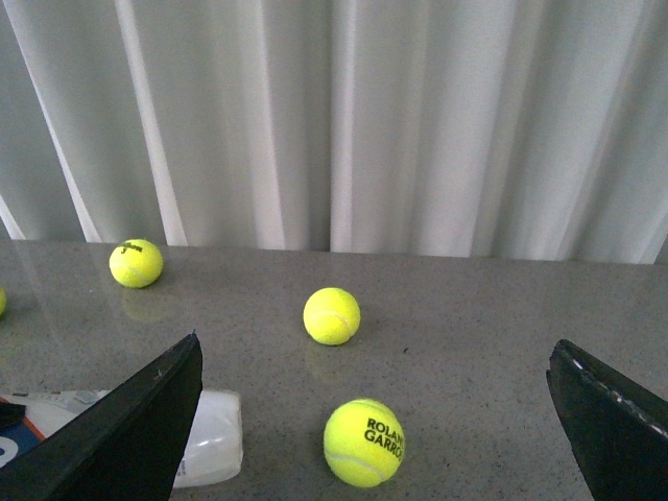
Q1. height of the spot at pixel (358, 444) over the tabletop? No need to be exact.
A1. Its height is 54 millimetres.

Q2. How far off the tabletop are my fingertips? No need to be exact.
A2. I'd estimate 275 millimetres.

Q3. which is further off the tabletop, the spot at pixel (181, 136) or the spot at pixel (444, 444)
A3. The spot at pixel (181, 136) is higher.

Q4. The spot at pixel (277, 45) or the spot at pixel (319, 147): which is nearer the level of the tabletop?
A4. It's the spot at pixel (319, 147).

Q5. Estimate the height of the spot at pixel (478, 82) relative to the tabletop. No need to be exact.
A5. Its height is 274 millimetres.

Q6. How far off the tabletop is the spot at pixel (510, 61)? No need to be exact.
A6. It's 299 millimetres up.

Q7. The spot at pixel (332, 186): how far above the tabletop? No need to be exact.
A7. It's 113 millimetres up.

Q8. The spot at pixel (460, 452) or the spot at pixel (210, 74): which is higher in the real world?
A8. It's the spot at pixel (210, 74).

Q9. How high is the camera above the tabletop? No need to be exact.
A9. The camera is at 344 millimetres.

